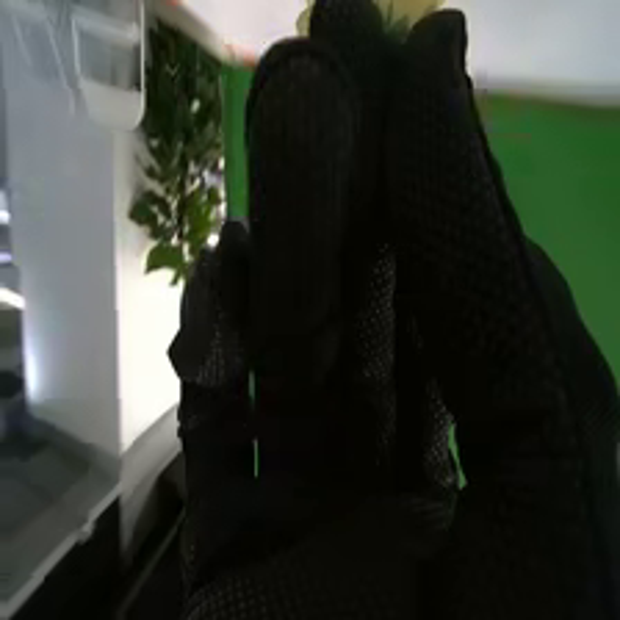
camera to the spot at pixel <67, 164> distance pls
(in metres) Approx. 2.473 m.
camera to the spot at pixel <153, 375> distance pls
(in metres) Approx. 3.074 m.
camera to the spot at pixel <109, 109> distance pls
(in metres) Approx. 2.252 m.
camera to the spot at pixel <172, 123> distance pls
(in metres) Approx. 2.568 m.
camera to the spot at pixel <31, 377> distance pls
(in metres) Approx. 2.883 m.
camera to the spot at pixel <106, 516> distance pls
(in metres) Approx. 2.763 m.
